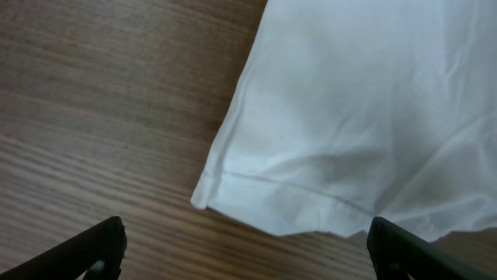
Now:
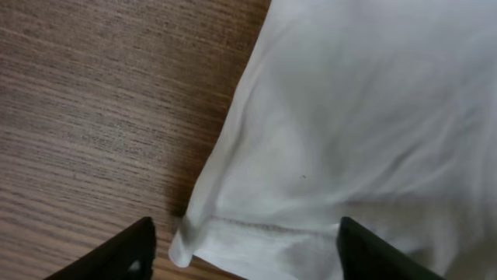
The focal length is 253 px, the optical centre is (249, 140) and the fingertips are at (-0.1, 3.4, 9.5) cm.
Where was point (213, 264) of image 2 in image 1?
[222, 213]
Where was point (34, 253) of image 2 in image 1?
[85, 211]
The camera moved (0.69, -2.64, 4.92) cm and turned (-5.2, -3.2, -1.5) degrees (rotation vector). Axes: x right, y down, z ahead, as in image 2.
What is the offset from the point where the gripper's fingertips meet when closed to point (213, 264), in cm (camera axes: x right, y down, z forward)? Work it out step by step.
Same point in image 1: (222, 213)
Lens distortion: small
Corrected for the turn = (222, 213) rotated by (5.2, 3.2, 1.5) degrees = (235, 188)
Disparity in y = 188 − 264 = -76 px
Pixels from centre = 188 − 140 = 48 px
Depth = (focal length × move down − pixels from centre × move ahead) ÷ disparity = (253 × (-2.64) − 48 × 4.92) ÷ (-76) = (-667.92 − 236.16) ÷ (-76) = -904.08 ÷ (-76) = 11.9 cm
Right of the camera = (x − centre x) × depth ÷ focal length = (213 − 249) × 11.9 ÷ 253 = -1.7 cm
Down from the camera = (y − centre y) × depth ÷ focal length = (264 − 140) × 11.9 ÷ 253 = 5.8 cm
From the fingertips = (right, down, depth) − fingertips = (-1.7, 5.8, 11.9) − (-0.1, 3.4, 9.5) = (-1.6, 2.4, 2.4) cm
Would the fingertips close on that exact spot? no
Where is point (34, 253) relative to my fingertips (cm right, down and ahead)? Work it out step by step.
Same point in image 1: (85, 211)
Lens distortion: small
Corrected for the turn = (85, 211) rotated by (5.2, 3.2, 1.5) degrees = (106, 181)
Disparity in x = 106 − 34 = 72 px
Pixels from centre = 106 − 249 = -143 px
Depth = (focal length × move right − pixels from centre × move ahead) ÷ disparity = (253 × 0.69 − (-143) × 4.92) ÷ 72 = (174.57 − (-703.56)) ÷ 72 = 878.13 ÷ 72 = 12.2 cm
Right of the camera = (x − centre x) × depth ÷ focal length = (34 − 249) × 12.2 ÷ 253 = -10.4 cm
Down from the camera = (y − centre y) × depth ÷ focal length = (253 − 140) × 12.2 ÷ 253 = 5.4 cm
From the fingertips = (right, down, depth) − fingertips = (-10.4, 5.4, 12.2) − (-0.1, 3.4, 9.5) = (-10.3, 2.0, 2.7) cm
Would the fingertips close on that exact spot? no
